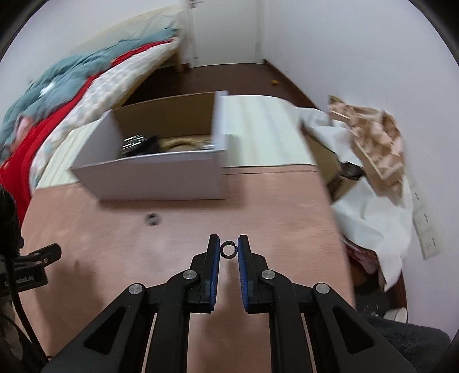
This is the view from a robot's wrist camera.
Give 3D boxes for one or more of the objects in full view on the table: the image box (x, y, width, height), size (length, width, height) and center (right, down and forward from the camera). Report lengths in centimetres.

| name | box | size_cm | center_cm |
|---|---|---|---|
| white cardboard box | [71, 92, 156, 109] | [18.7, 12.8, 7.1] | [-9.6, -5.3, 19.9] |

